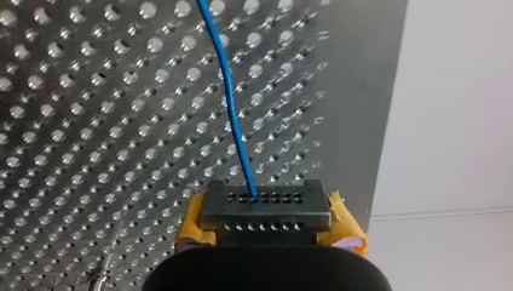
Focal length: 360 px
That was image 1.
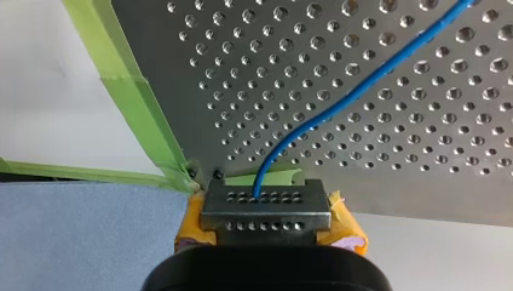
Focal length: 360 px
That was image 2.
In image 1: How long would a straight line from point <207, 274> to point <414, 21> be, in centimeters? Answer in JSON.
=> {"answer_cm": 92.7}
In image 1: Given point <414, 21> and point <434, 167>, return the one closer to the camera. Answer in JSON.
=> {"answer": "point <414, 21>"}
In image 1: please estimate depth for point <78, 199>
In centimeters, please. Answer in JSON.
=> {"answer_cm": 28.9}
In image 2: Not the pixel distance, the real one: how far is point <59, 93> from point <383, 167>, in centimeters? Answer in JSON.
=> {"answer_cm": 29.4}
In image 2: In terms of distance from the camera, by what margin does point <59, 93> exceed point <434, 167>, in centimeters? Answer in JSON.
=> {"answer_cm": 5.6}
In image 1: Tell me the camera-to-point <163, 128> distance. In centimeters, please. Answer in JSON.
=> {"answer_cm": 25.5}
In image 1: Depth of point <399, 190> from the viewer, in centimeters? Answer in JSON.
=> {"answer_cm": 118.9}
